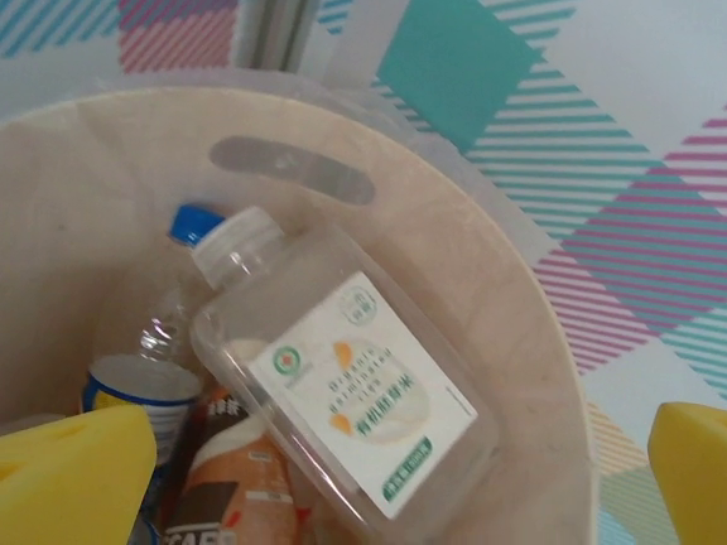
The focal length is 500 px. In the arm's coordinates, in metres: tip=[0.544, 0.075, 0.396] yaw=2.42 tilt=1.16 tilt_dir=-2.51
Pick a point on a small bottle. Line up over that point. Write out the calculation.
Small bottle: at (309, 333)
Where the gripper would land: (239, 534)
Gap right in the picture ≈ 0.007 m
Gap up in the picture ≈ 0.072 m
Picture right, in the arm's axes = (cos(yaw), sin(yaw)) = (cos(2.42), sin(2.42)) = (-0.751, 0.661)
Picture up, in the arm's axes = (-sin(yaw), cos(yaw)) = (-0.661, -0.751)
Move = gap right × picture right + gap up × picture up = 0.007 × (-0.751, 0.661) + 0.072 × (-0.661, -0.751) = (-0.053, -0.049) m
Target = tip + move = (0.544, 0.075) + (-0.053, -0.049) = (0.491, 0.026) m
Length of the move = √((-0.053)² + (-0.049)²) = 0.072 m
Already lined up (within 0.02 m)? 0.072 ≥ 0.02, so no
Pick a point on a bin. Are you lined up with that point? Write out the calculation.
Bin: at (99, 169)
Where the gripper would land: (239, 534)
Gap right in the picture ≈ -0.093 m
Gap up in the picture ≈ 0.127 m
Picture right, in the arm's axes = (cos(yaw), sin(yaw)) = (cos(2.42), sin(2.42)) = (-0.751, 0.661)
Picture up, in the arm's axes = (-sin(yaw), cos(yaw)) = (-0.661, -0.751)
Move = gap right × picture right + gap up × picture up = -0.093 × (-0.751, 0.661) + 0.127 × (-0.661, -0.751) = (-0.014, -0.157) m
Target = tip + move = (0.544, 0.075) + (-0.014, -0.157) = (0.530, -0.082) m
Length of the move = √((-0.014)² + (-0.157)²) = 0.158 m
Lined up (within 0.02 m)? 0.158 ≥ 0.02, so no
